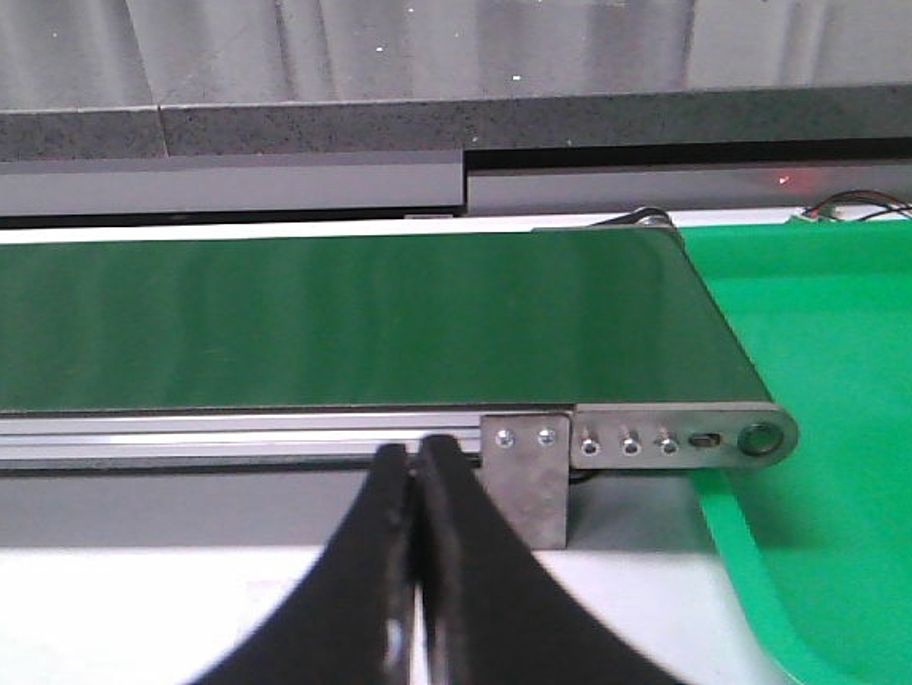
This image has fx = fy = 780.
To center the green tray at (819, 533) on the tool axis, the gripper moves 16.1 cm to the right and 13.4 cm down.
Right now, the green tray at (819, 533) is 26.7 cm from the gripper tips.
